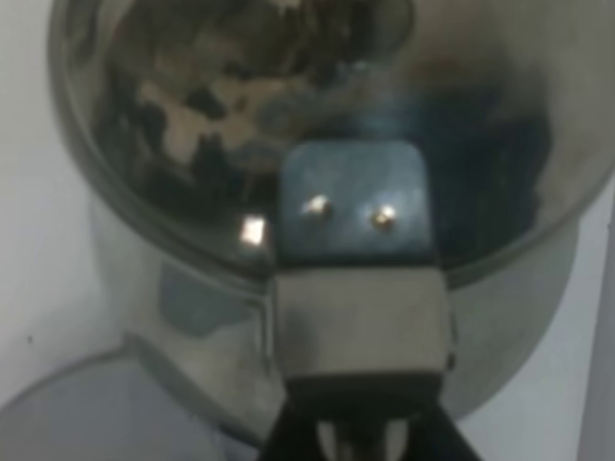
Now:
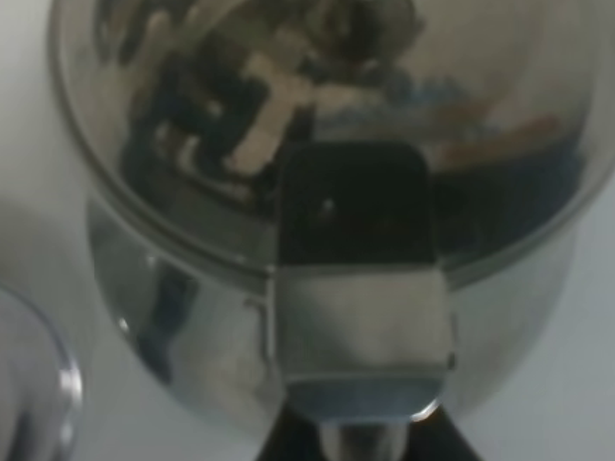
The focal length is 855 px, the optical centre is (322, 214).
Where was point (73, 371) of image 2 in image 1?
hidden
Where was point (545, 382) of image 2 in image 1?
out of view
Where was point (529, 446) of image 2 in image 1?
out of view
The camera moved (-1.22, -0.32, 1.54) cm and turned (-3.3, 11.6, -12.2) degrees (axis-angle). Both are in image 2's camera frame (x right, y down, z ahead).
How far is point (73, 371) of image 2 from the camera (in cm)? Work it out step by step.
Match in image 1: hidden, so can't triangulate
Estimated depth ≈ 21.7 cm
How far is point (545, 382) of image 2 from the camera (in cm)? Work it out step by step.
Match in image 1: out of view, so can't triangulate
Estimated depth ≈ 34.6 cm
